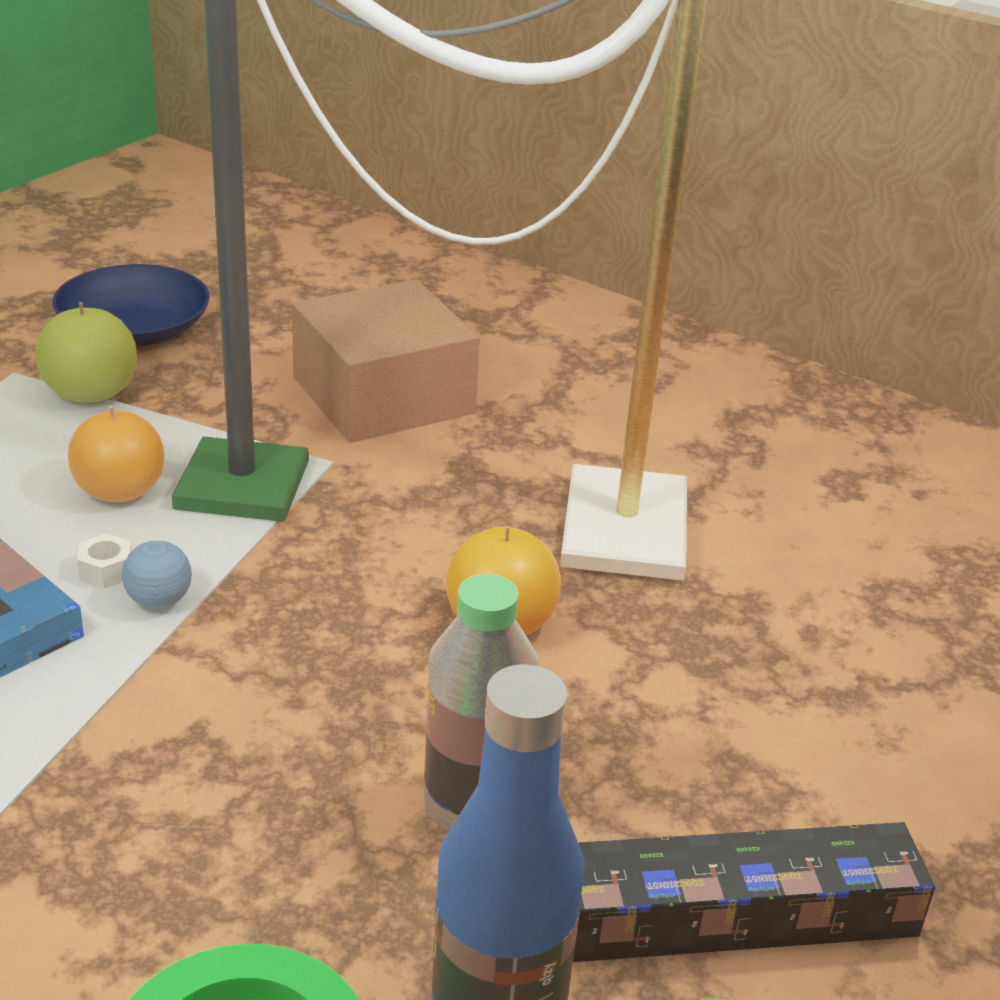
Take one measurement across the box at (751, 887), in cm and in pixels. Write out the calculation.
True size ≈ 5.7 cm
Edges: (748, 832), (755, 948)
Size in pixels = √((755 - 748)² + (948 - 832)²) = 116 px
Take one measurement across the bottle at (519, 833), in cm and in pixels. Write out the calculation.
True size ≈ 5.0 cm
Edges: (450, 830), (575, 837)
Size in pixels = √((575 - 450)² + (837 - 830)²) = 125 px
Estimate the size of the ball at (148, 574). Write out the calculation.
True size ≈ 4.2 cm
Edges: (122, 574), (191, 574)
Size in pixels = 191 - 122 = 69 px
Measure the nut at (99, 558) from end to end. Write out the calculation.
True size ≈ 3.1 cm
Edges: (78, 552), (122, 566)
Size in pixels = √((122 - 78)² + (566 - 552)²) = 46 px
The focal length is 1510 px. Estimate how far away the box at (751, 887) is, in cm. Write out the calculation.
Distance from the camera = focal length × true size / size in pixels = 1510 × 5.7 / 116 = 74.2 cm
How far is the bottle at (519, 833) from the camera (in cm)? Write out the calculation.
Distance from the camera = focal length × true size / size in pixels = 1510 × 5.0 / 125 = 60.4 cm
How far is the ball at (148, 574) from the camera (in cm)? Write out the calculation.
Distance from the camera = focal length × true size / size in pixels = 1510 × 4.2 / 69 = 91.9 cm
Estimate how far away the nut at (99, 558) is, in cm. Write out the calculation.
Distance from the camera = focal length × true size / size in pixels = 1510 × 3.1 / 46 = 101.8 cm
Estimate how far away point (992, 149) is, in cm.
111.1
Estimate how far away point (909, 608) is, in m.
1.002
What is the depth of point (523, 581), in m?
0.912
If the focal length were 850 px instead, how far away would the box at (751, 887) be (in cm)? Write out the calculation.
Distance from the camera = focal length × true size / size in pixels = 850 × 5.7 / 116 = 41.8 cm
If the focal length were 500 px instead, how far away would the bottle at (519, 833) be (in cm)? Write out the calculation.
Distance from the camera = focal length × true size / size in pixels = 500 × 5.0 / 125 = 20.0 cm
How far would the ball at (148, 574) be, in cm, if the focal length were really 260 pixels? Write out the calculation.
Distance from the camera = focal length × true size / size in pixels = 260 × 4.2 / 69 = 15.8 cm
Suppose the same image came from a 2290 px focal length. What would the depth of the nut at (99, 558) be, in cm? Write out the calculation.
Distance from the camera = focal length × true size / size in pixels = 2290 × 3.1 / 46 = 154.3 cm
